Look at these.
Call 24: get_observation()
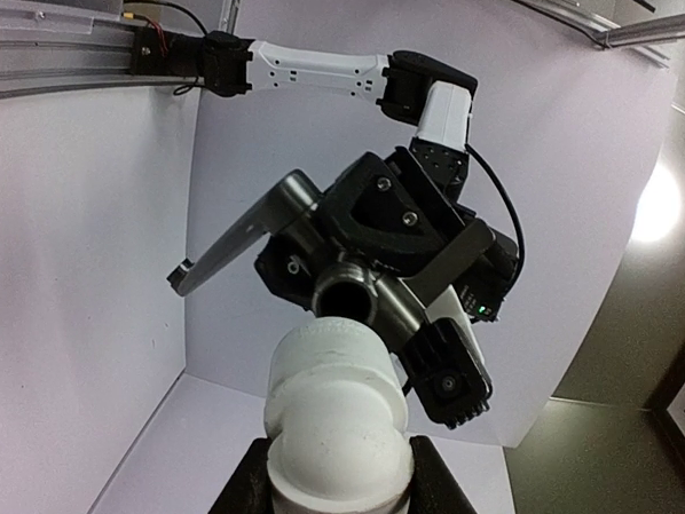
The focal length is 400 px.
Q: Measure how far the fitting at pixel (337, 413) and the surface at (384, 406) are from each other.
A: around 1.3 cm
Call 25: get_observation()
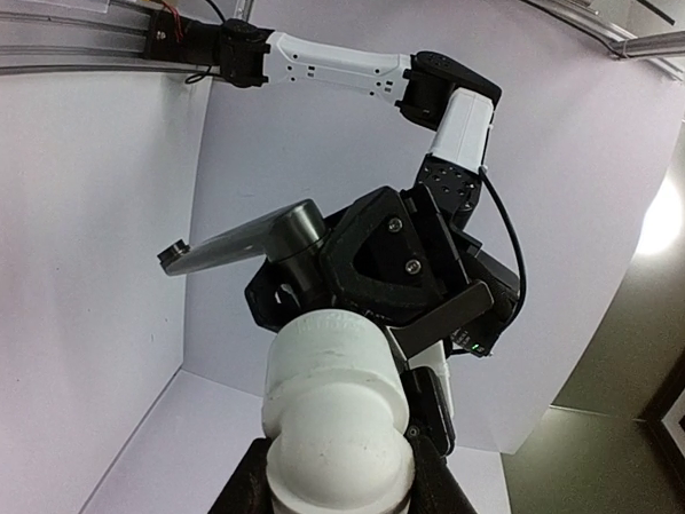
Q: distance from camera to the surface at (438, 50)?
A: around 63.7 cm
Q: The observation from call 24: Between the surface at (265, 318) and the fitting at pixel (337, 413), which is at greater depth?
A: the surface at (265, 318)
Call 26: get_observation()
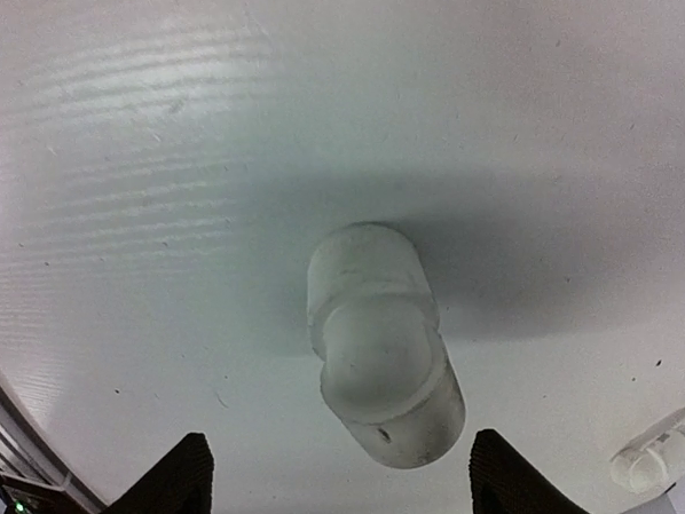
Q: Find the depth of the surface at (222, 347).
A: around 14.7 cm
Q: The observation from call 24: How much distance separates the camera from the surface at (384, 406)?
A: around 8.4 cm
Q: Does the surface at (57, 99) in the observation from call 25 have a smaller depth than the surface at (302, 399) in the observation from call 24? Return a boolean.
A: false
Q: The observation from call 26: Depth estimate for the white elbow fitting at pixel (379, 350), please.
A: around 8.9 cm
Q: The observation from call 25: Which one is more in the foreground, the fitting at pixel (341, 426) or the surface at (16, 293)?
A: the fitting at pixel (341, 426)
